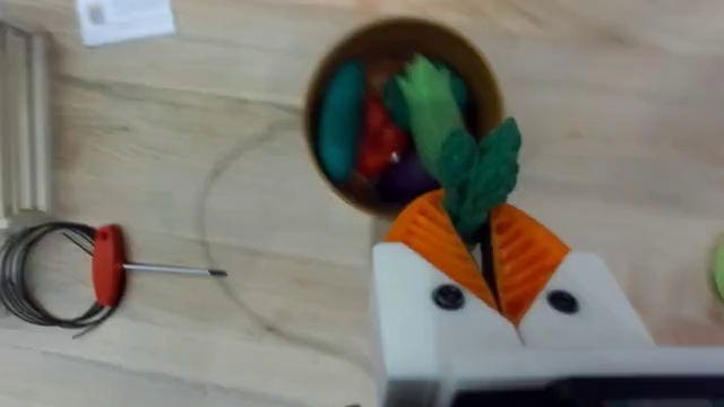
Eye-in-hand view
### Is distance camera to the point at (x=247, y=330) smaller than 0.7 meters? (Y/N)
Y

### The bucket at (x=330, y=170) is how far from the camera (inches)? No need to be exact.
It's roughly 12 inches from the lens.

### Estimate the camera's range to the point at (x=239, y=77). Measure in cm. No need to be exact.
That's 42 centimeters.

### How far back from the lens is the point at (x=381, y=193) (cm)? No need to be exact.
Roughly 36 centimeters from the viewpoint.

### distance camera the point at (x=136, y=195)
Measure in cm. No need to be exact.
The point at (x=136, y=195) sits about 42 centimeters away.

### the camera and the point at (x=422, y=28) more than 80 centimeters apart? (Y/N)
N

